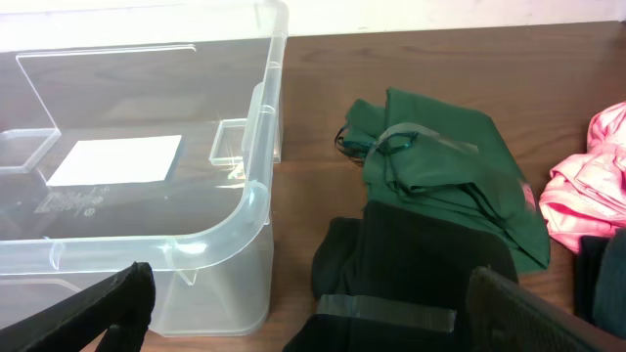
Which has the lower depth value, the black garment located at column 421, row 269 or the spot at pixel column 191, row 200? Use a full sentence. The nearer to the camera, of the black garment located at column 421, row 269 and the spot at pixel column 191, row 200, is the black garment located at column 421, row 269.
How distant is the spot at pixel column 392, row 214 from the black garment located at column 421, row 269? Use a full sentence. As the crow flies, the black garment located at column 421, row 269 to the spot at pixel column 392, row 214 is 0.043m.
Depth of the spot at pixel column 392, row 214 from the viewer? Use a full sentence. Along the camera's viewing axis, the spot at pixel column 392, row 214 is 0.225m out.
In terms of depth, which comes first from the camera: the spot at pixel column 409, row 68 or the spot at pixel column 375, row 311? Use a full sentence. Of the spot at pixel column 409, row 68 and the spot at pixel column 375, row 311, the shallower in depth is the spot at pixel column 375, row 311.
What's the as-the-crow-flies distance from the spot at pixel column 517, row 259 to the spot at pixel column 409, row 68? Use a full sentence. The real-world distance between the spot at pixel column 517, row 259 and the spot at pixel column 409, row 68 is approximately 0.323m.
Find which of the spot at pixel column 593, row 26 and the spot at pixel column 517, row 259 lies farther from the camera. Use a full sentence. When the spot at pixel column 593, row 26 and the spot at pixel column 517, row 259 are compared by camera distance, the farther is the spot at pixel column 593, row 26.
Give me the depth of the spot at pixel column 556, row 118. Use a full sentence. The camera is separated from the spot at pixel column 556, row 118 by 0.369m.
